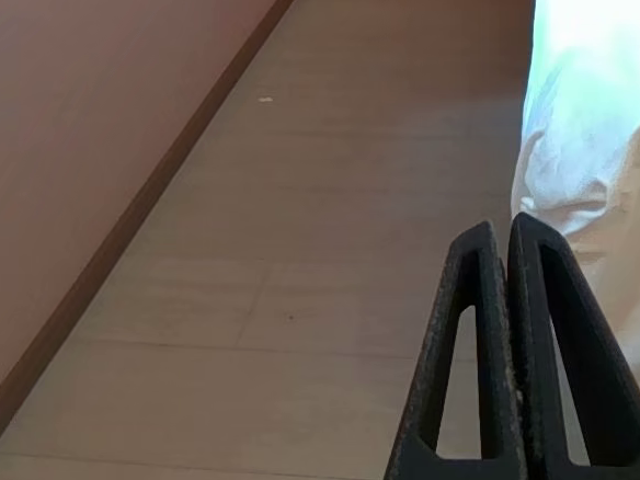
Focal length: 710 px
Which is closer to where the photo was taken from, the surface at [283, 23] or the surface at [283, 87]?
It looks like the surface at [283, 87] is nearer.

What distance is the surface at [504, 63] from the camera at?
Approximately 1.61 metres.

How far is the surface at [174, 344] from me, looking through this camera?
Depth: 1.07 metres.

Estimate the camera's range to the surface at [156, 201].
Somewhere near 1.37 metres.

how far apart the surface at [273, 173] and the surface at [504, 63]
That's roughly 0.62 metres.

what depth is the surface at [170, 173] at
1.42 metres, roughly.

In this picture, how far from the camera is the surface at [273, 173]?
It's 1.39 metres away.

